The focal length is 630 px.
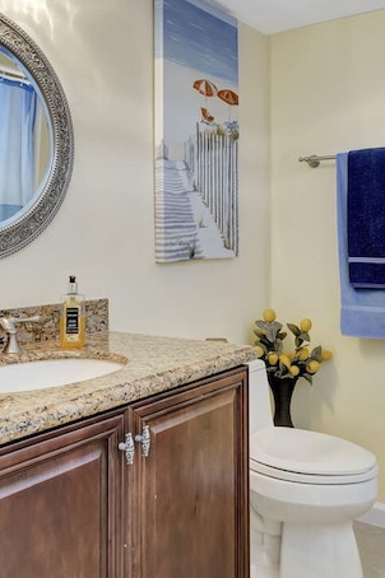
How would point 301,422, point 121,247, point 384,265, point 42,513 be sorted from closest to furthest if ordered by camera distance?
point 42,513
point 121,247
point 384,265
point 301,422

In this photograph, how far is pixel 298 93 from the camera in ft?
9.50

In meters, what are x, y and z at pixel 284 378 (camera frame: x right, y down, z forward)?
(0.42, 0.39, 2.86)

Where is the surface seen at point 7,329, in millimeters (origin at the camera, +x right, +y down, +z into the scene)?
(-492, 99, 1736)

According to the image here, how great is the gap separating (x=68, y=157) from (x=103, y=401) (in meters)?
0.95

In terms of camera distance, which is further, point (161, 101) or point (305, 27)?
point (305, 27)

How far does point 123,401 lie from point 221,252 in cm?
141

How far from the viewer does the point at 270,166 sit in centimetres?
303

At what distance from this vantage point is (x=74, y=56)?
1.96 metres

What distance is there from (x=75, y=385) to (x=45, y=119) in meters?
0.92

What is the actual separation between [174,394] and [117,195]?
0.91 metres

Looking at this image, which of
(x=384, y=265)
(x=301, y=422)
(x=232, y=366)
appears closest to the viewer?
(x=232, y=366)

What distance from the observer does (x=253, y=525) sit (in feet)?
7.91

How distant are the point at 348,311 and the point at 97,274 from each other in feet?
3.82

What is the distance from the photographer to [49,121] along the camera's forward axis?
189 centimetres

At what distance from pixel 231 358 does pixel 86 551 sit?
1.83 feet

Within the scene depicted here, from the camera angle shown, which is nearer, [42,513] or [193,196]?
[42,513]

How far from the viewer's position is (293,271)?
3008mm

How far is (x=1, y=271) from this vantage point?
71.0 inches

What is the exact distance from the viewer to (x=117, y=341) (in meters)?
1.92

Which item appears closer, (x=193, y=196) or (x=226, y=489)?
(x=226, y=489)

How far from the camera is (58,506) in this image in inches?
48.6

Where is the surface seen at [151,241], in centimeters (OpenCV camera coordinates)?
(-15, -18, 232)
